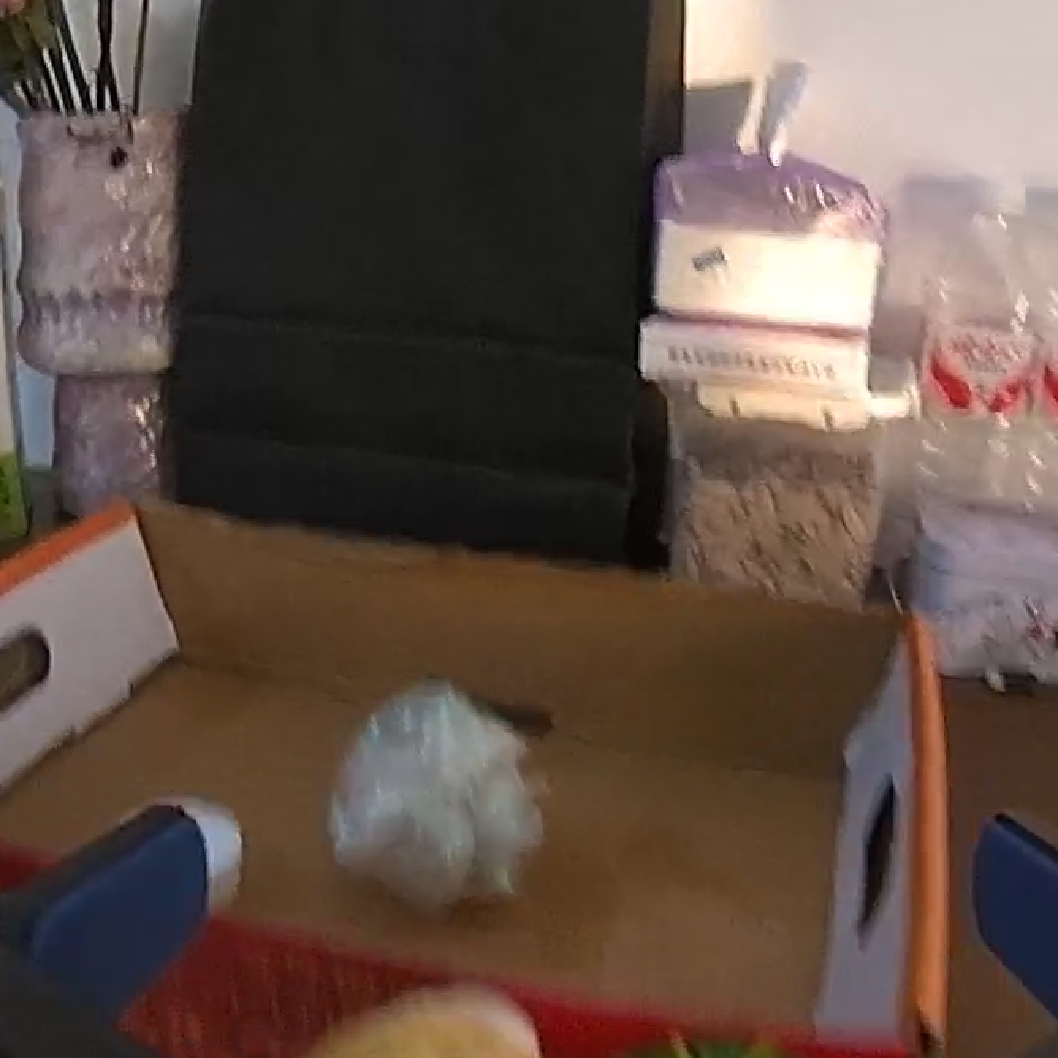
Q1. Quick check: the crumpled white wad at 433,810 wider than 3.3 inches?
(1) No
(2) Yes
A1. 1

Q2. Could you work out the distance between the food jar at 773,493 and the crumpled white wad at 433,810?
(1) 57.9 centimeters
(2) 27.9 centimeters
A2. 2

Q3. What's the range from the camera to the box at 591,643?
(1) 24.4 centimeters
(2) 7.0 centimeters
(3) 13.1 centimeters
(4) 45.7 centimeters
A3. 4

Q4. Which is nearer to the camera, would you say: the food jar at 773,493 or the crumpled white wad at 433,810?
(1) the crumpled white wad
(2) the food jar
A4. 1

